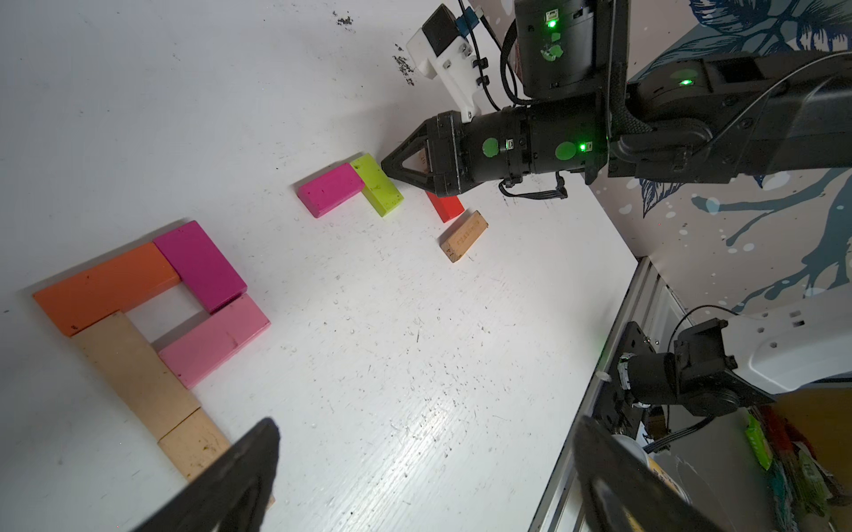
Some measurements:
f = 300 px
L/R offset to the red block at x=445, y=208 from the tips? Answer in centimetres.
right 2.6
